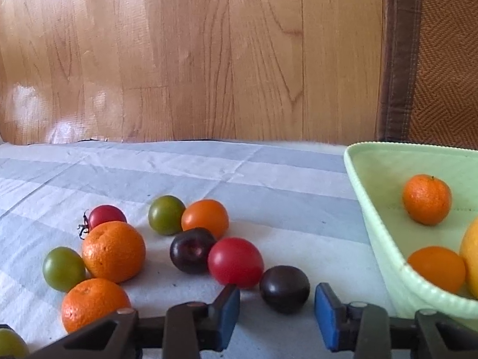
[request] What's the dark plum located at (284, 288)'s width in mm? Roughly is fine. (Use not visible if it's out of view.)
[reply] Roughly 26 mm.
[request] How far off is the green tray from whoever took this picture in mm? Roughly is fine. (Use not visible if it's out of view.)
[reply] The camera is 142 mm from the green tray.
